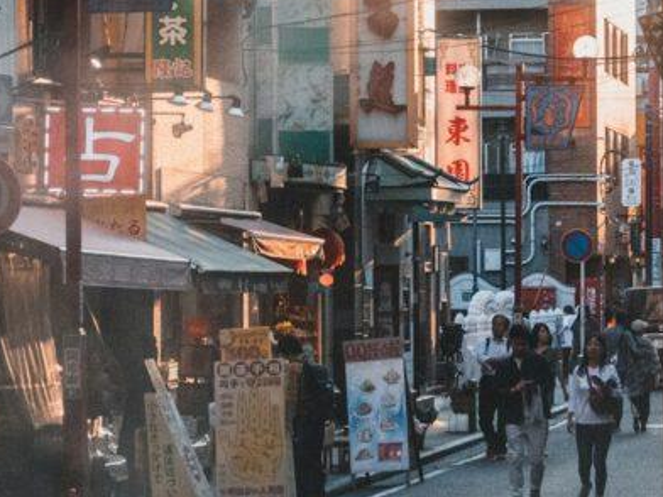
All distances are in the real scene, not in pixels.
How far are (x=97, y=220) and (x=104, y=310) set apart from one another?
408cm

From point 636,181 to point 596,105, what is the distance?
14.1 feet

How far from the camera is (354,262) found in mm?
44292

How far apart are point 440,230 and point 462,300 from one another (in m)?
2.19

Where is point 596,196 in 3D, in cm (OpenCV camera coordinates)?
(867, -169, 7592)

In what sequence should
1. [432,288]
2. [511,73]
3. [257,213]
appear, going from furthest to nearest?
[511,73] → [432,288] → [257,213]

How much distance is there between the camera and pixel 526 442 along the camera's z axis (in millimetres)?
24099

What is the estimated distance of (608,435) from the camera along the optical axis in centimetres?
2421

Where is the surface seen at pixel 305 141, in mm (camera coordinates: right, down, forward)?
(-451, -1848, 39850)

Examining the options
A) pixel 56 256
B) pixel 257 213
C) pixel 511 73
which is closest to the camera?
pixel 56 256

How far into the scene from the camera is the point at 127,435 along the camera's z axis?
2569 cm

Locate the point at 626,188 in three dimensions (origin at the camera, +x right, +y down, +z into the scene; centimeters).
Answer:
(1002, -204, 7866)

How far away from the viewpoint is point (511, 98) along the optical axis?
2854 inches

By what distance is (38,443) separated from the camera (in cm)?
2307

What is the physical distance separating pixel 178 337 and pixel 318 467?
9.10 m

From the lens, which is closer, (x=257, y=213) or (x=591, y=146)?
(x=257, y=213)

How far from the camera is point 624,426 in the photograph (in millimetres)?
39461

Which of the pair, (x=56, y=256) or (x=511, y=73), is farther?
(x=511, y=73)

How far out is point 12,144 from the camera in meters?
24.7

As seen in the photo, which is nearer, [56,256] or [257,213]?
[56,256]

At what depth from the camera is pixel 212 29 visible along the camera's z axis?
33203 millimetres

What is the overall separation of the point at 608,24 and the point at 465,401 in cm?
4273

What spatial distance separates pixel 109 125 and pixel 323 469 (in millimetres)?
4216
